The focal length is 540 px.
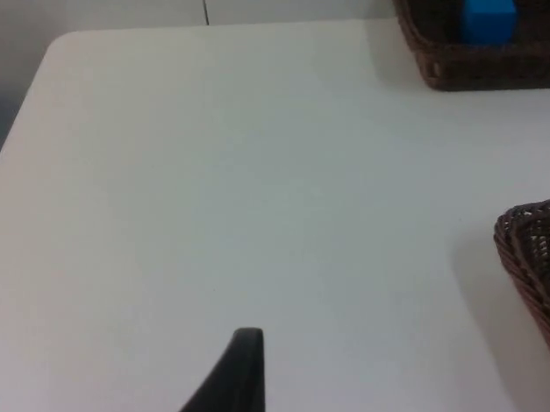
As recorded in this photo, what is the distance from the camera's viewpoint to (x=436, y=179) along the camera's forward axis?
546 mm

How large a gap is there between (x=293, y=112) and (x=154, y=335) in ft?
1.007

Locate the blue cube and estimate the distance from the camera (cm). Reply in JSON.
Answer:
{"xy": [488, 17], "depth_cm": 61.7}

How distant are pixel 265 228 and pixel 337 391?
0.558 ft

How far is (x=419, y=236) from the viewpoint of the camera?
50.0 cm

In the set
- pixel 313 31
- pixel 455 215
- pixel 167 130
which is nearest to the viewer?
pixel 455 215

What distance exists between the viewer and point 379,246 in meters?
0.494

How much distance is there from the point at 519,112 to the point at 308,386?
0.399 meters

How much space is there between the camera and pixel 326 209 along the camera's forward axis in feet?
1.727

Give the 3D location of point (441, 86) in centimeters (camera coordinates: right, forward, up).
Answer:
(19.2, 62.5, 13.8)

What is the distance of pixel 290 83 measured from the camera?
0.664 meters

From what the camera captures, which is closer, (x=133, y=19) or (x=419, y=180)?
(x=419, y=180)

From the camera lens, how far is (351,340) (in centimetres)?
43.3

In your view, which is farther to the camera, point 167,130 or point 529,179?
point 167,130

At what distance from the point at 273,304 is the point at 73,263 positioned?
190 millimetres

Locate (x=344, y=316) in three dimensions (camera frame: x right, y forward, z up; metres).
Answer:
(0.058, 0.448, -0.093)

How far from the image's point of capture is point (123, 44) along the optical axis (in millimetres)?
738

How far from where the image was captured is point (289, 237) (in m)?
0.506
